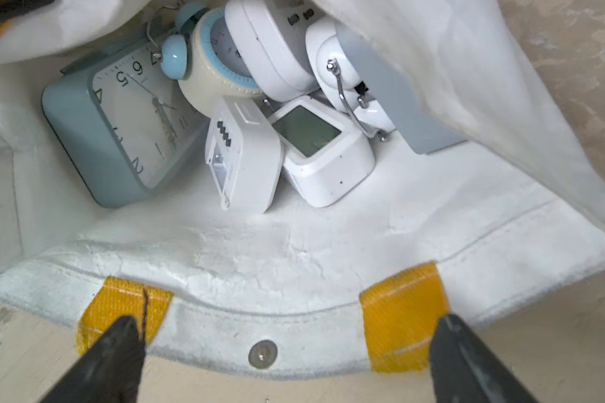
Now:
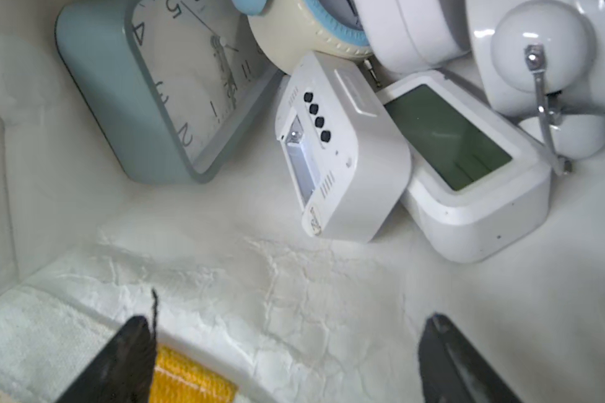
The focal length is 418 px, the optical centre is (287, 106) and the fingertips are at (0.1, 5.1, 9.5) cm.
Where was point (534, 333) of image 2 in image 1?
[364, 233]
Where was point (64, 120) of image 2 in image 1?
[49, 157]
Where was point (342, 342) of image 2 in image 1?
[246, 265]
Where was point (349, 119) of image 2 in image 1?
[239, 126]
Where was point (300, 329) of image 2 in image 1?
[218, 262]
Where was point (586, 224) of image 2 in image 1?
[392, 165]
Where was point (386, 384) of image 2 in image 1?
[273, 281]
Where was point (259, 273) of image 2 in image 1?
[192, 241]
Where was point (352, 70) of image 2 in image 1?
[248, 103]
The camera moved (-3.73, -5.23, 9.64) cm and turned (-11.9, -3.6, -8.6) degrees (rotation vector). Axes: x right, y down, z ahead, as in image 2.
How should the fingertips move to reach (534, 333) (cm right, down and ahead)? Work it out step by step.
Match in image 1: (364, 233)
Lens distortion: small
Without the rotation = (364, 233) rotated by (11.9, 3.6, 8.6) degrees = (375, 155)
Disparity in y = 155 - 333 = -178 px
Pixels from centre = 155 - 106 = 49 px
Depth = (focal length * move down - pixels from centre * move ahead) / disparity = (418 * (-5.23) - 49 * 9.64) / (-178) = (-2186.14 - 472.36) / (-178) = -2658.5 / (-178) = 14.9 cm
Right of the camera ≈ 8.8 cm
Down from the camera ≈ 7.6 cm
From the fingertips = (right, down, depth) - fingertips = (8.8, 7.6, 14.9) - (0.1, 5.1, 9.5) = (8.7, 2.5, 5.4) cm
If I closed now, would that point be between the fingertips? no
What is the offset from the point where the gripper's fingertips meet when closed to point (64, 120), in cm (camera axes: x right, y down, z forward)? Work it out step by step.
Match in image 1: (49, 157)
Lens distortion: small
Without the rotation = (49, 157) rotated by (11.9, 3.6, 8.6) degrees = (83, 37)
Disparity in y = 37 - 120 = -83 px
Pixels from centre = 37 - 106 = -69 px
Depth = (focal length * move down - pixels from centre * move ahead) / disparity = (418 * (-5.23) - (-69) * 9.64) / (-83) = (-2186.14 - (-665.16)) / (-83) = -1520.98 / (-83) = 18.3 cm
Right of the camera = (x - centre x) * depth / focal length = (64 - 287) * 18.3 / 418 = -9.8 cm
Down from the camera = (y - centre y) * depth / focal length = (120 - 106) * 18.3 / 418 = 0.6 cm
From the fingertips = (right, down, depth) - fingertips = (-9.8, 0.6, 18.3) - (0.1, 5.1, 9.5) = (-9.9, -4.5, 8.8) cm
If I closed now, would that point be between the fingertips? no
